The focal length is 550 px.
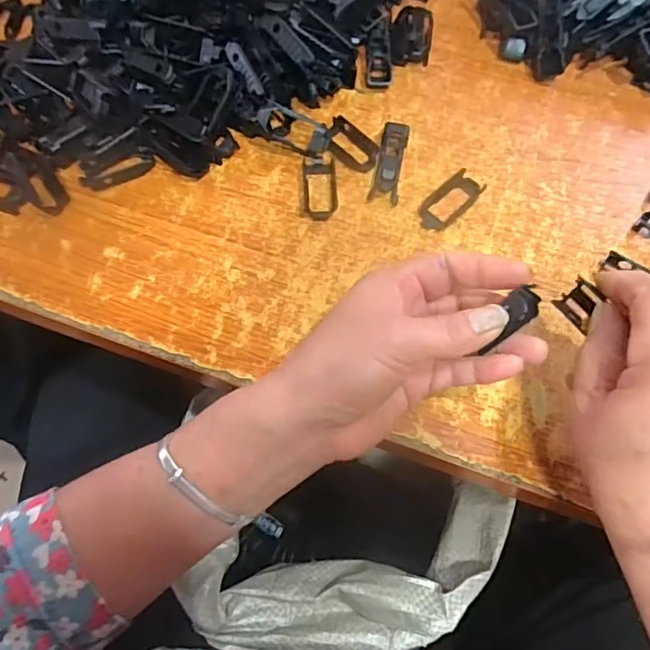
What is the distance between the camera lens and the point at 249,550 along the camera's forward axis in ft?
2.25

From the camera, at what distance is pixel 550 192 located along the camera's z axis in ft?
1.29

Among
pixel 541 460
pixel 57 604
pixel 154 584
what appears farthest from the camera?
pixel 541 460

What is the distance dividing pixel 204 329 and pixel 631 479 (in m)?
0.24

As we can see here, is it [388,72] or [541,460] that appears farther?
[388,72]

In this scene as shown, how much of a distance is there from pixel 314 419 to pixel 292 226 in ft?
0.54

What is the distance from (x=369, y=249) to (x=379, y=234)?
0.55 inches

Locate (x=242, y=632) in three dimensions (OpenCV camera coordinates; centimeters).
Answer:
(-6.0, 22.6, 39.4)

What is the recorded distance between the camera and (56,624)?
0.795 feet

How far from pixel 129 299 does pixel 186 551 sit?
16.0 cm

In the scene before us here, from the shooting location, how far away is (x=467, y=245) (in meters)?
0.37

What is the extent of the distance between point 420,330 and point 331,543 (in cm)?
51.3

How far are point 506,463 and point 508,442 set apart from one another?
0.01m

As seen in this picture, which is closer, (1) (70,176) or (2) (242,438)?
(2) (242,438)

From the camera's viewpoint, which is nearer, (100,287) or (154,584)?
(154,584)

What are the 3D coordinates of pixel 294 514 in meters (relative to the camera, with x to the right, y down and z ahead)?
(-0.040, 0.245, 0.699)

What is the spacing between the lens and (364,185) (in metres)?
0.39

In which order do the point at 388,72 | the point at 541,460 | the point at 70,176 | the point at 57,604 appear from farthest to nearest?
the point at 388,72
the point at 70,176
the point at 541,460
the point at 57,604

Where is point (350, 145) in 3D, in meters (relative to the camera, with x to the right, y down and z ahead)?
(0.018, -0.129, 0.401)

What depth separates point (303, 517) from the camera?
0.70 m

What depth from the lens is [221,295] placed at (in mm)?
348

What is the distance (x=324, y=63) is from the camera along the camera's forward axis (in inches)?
15.30

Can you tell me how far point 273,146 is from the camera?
401mm
